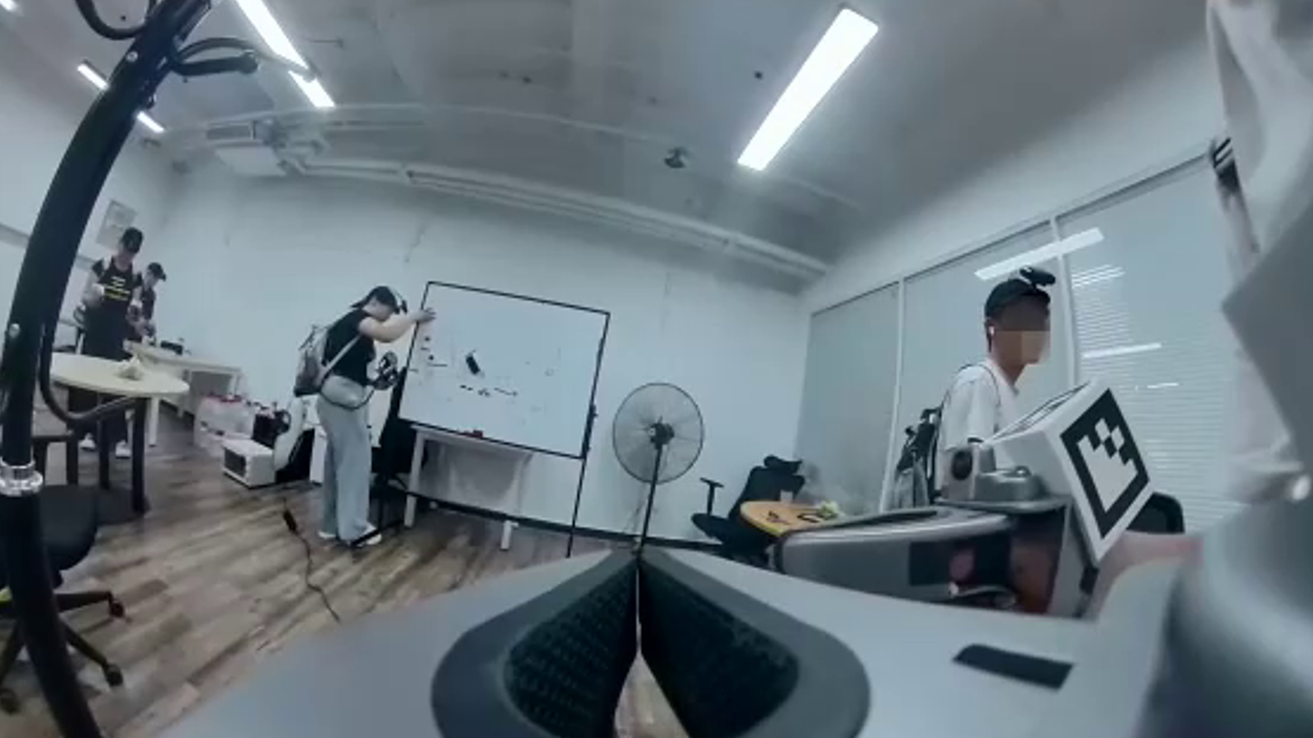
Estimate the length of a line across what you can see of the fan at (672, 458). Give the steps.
Actual size ≈ 59.1 cm
Edge pixels: (627, 470), (698, 452)
Size in the image = √((698 − 627)² + (470 − 452)²) = 73 px
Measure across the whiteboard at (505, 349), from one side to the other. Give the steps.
Actual size ≈ 86.9 cm
Edge pixels: (488, 439), (516, 297)
Size in the image = √((516 − 488)² + (439 − 297)²) = 145 px
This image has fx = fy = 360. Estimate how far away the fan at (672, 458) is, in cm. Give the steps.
Depth = focal length × actual size / size in the image = 360 × 59.1 / 73 = 291.5 cm
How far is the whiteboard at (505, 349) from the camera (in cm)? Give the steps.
Depth = focal length × actual size / size in the image = 360 × 86.9 / 145 = 215.8 cm
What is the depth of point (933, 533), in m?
0.108
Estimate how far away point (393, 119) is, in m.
2.493
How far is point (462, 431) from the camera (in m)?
1.979
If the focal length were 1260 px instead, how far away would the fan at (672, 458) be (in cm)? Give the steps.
Depth = focal length × actual size / size in the image = 1260 × 59.1 / 73 = 1020.1 cm
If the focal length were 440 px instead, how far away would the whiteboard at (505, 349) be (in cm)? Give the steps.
Depth = focal length × actual size / size in the image = 440 × 86.9 / 145 = 263.7 cm
